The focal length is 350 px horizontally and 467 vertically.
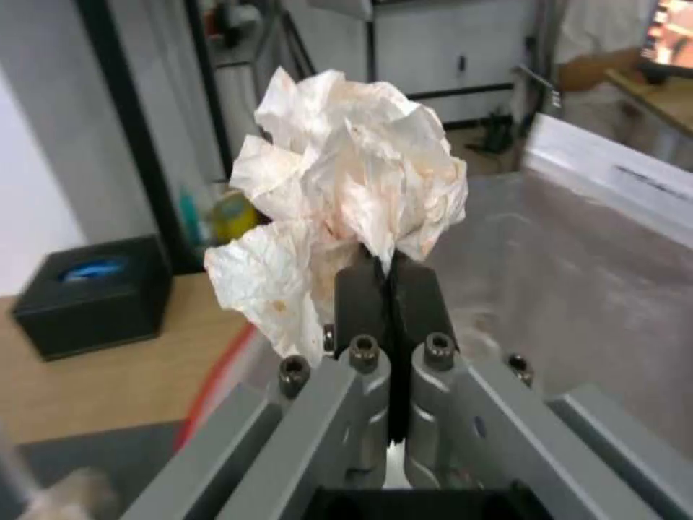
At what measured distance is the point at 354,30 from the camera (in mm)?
2534

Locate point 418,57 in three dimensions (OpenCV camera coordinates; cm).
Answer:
(52.3, -120.0, 273.9)

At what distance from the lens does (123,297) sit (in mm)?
584

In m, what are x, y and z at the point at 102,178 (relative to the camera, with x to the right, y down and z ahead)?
(-0.498, -0.127, 0.700)

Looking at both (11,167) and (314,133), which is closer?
(314,133)

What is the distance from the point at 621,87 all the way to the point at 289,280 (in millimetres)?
1674

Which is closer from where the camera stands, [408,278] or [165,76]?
[408,278]

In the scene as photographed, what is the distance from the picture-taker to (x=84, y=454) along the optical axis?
51.7 centimetres

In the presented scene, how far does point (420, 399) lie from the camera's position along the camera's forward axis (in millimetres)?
93

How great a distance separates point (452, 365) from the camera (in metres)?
0.093

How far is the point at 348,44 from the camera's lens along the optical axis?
101.22 inches

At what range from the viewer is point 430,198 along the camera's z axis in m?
0.138

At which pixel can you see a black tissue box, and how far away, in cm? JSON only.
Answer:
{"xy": [89, 296], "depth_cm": 58.4}

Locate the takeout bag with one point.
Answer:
(578, 268)

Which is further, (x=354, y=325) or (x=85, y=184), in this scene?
(x=85, y=184)

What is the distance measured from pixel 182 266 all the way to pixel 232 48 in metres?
1.138

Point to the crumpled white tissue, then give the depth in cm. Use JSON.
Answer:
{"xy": [346, 180], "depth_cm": 13.6}

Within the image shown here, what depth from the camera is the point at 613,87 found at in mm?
1468

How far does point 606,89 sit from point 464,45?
4.766ft

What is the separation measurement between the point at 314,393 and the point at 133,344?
0.693 m
